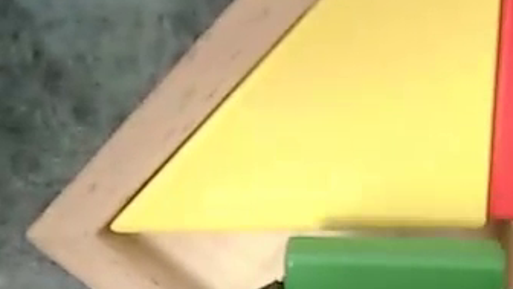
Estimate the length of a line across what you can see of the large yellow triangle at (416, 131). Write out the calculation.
Actual size ≈ 4.5 cm
Edges: (299, 21), (487, 198)
Size in pixels = √((487 − 299)² + (198 − 21)²) = 258 px
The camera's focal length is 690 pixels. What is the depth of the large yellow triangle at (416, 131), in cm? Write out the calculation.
Depth = focal length × actual size ÷ size in pixels = 690 × 4.5 ÷ 258 = 12.0 cm
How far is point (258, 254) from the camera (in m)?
0.14
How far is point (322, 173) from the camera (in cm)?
12.4
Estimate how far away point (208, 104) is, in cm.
12.0
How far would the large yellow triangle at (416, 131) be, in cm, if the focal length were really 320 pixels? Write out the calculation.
Depth = focal length × actual size ÷ size in pixels = 320 × 4.5 ÷ 258 = 5.6 cm
